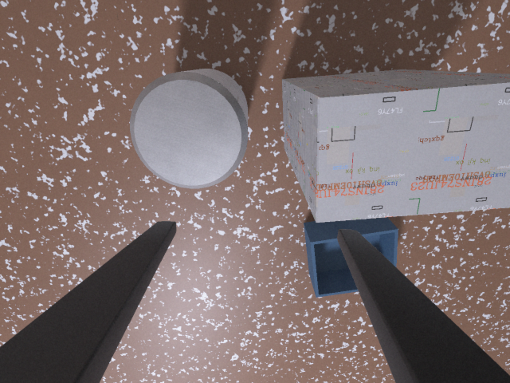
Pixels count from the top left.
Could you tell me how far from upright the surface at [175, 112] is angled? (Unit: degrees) About 90°.
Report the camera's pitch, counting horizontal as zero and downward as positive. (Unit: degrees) About 66°.
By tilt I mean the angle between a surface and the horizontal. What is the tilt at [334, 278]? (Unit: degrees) About 90°.
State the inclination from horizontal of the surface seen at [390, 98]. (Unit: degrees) About 0°.
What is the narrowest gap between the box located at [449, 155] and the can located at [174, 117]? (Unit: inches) About 1.3 inches.
